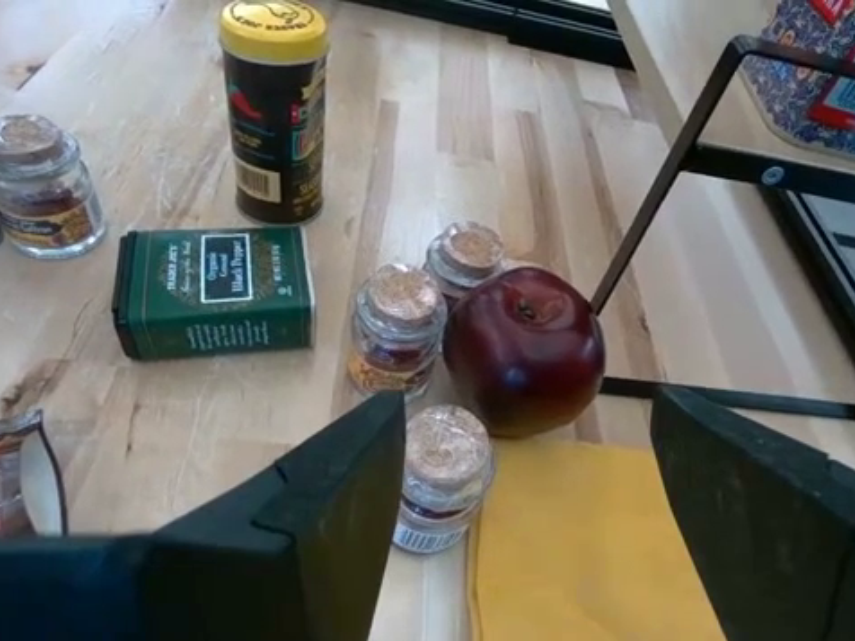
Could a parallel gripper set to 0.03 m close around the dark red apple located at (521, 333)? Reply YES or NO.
NO
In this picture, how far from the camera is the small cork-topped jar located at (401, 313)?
About 0.235 m.
